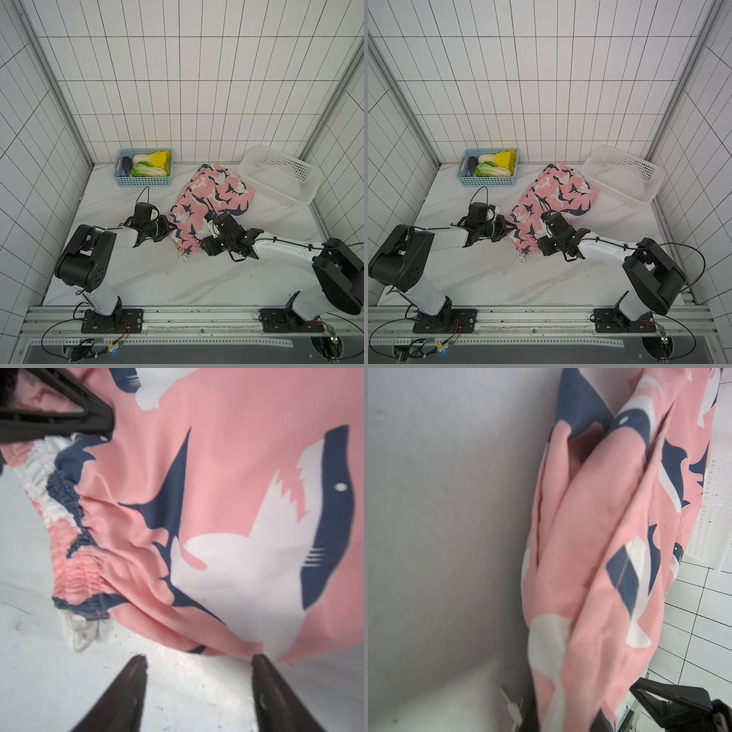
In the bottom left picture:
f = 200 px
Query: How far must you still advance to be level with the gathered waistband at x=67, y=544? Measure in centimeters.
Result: Estimated 5.7 centimeters.
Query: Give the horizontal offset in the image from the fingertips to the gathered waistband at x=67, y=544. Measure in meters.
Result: 0.089 meters to the left to line up with the gathered waistband at x=67, y=544.
